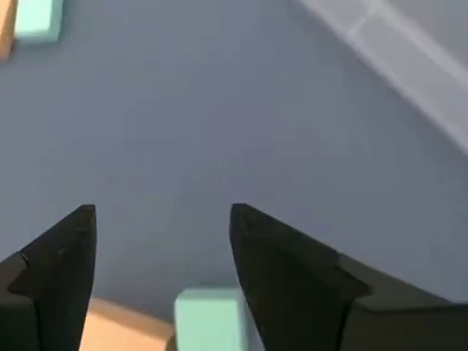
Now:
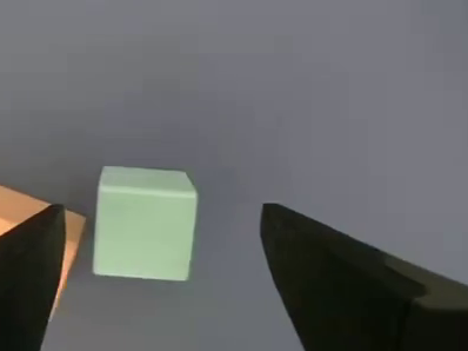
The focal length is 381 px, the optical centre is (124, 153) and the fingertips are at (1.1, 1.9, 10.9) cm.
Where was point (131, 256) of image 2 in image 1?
out of view
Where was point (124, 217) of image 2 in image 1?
[194, 323]
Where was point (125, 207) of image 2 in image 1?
[194, 315]
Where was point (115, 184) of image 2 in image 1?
[187, 298]
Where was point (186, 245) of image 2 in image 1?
[237, 342]
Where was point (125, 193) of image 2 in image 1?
[193, 304]
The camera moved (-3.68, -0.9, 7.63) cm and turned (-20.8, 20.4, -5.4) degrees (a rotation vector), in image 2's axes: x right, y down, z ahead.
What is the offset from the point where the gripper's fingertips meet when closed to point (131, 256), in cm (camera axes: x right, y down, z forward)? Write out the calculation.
Same point in image 1: out of view, so can't triangulate
Depth by eye: about 11.1 cm
Right of the camera = (x - centre x) * depth / focal length = (131 - 124) * 11.1 / 381 = 0.2 cm
Down from the camera = (y - centre y) * depth / focal length = (256 - 153) * 11.1 / 381 = 3.0 cm
From the fingertips = (right, down, depth) - fingertips = (0.2, 3.0, 11.1) - (1.1, 1.9, 10.9) = (-0.9, 1.1, 0.2) cm
If I closed now, would that point be between the fingertips? maybe
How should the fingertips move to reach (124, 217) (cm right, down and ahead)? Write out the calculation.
Same point in image 1: (194, 323)
Lens distortion: small
Corrected for the turn = (194, 323) rotated by (20.8, -20.4, 5.4) degrees = (47, 173)
Parallax in x = 47 - 124 = -77 px
Pixels from centre = 47 - 124 = -77 px
Depth = (focal length * move right - pixels from centre * move ahead) / parallax = (381 * (-3.68) - (-77) * 7.63) / (-77) = (-1402.08 - (-587.51)) / (-77) = -814.57 / (-77) = 10.6 cm
Right of the camera = (x - centre x) * depth / focal length = (124 - 124) * 10.6 / 381 = 0.0 cm
Down from the camera = (y - centre y) * depth / focal length = (217 - 153) * 10.6 / 381 = 1.8 cm
From the fingertips = (right, down, depth) - fingertips = (0.0, 1.8, 10.6) - (1.1, 1.9, 10.9) = (-1.1, -0.1, -0.3) cm
If I closed now, would that point be between the fingertips? yes
